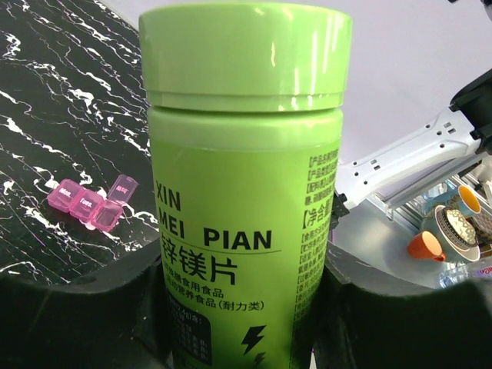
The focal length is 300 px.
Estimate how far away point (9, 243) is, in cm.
34.6
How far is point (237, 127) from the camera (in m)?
0.06
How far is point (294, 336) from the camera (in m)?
0.09
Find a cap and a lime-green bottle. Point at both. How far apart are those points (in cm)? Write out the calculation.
Cap: at (219, 57), depth ≈ 5.6 cm
Lime-green bottle: at (244, 78), depth ≈ 5.7 cm
Gap in the image plane ≈ 0.6 cm
Depth gap = 5.7 - 5.6 = 0.1 cm
Total distance = √(gap in the image plane² + depth gap²) = √(0.6² + 0.1²) = 0.6 cm
